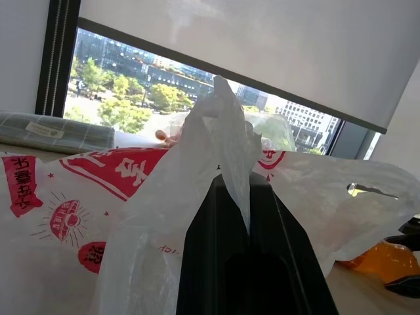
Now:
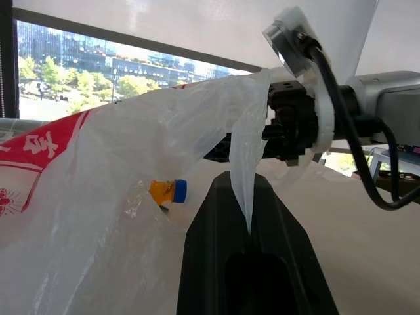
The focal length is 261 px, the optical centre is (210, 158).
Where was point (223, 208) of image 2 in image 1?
on the gripper
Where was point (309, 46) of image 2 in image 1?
moved
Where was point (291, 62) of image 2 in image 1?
moved
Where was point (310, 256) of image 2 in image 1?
on the gripper
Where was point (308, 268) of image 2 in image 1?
on the gripper
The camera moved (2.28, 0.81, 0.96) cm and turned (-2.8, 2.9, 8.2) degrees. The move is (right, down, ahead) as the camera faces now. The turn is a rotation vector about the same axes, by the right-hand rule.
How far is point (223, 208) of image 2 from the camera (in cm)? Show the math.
Match in image 1: it moves with the camera, so can't triangulate
Depth by eye ≈ 6.8 cm
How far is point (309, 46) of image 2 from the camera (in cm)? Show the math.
Match in image 1: it moved, so can't triangulate
Depth by eye ≈ 18.2 cm
